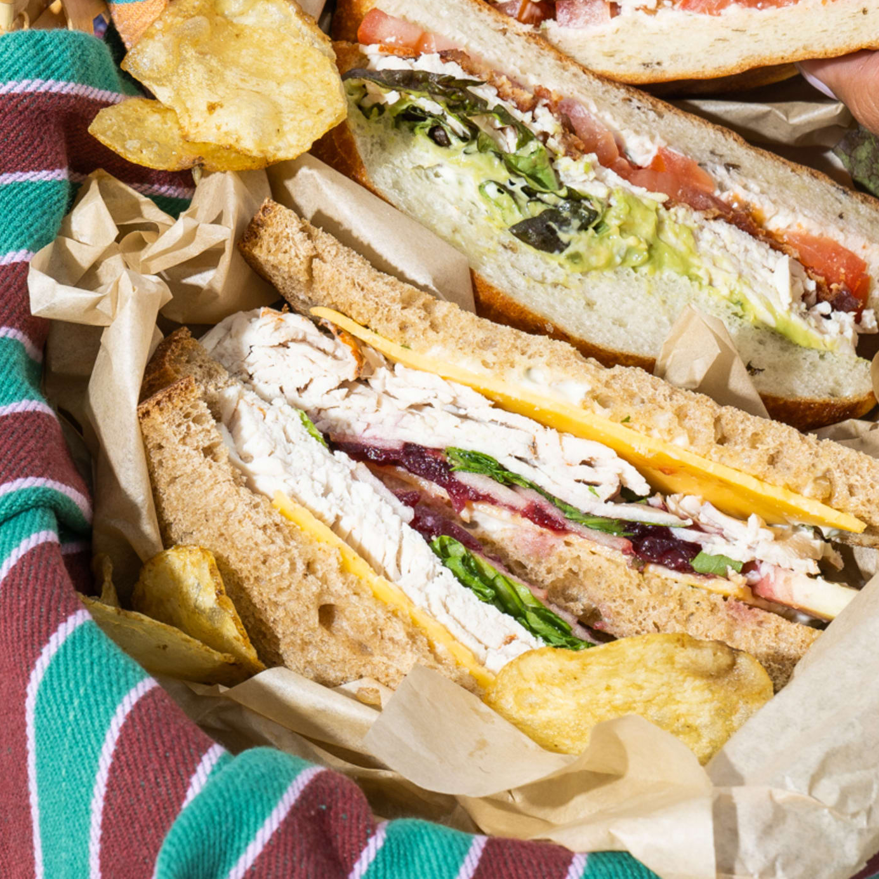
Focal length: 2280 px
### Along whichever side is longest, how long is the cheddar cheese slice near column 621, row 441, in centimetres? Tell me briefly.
About 13.1 cm.

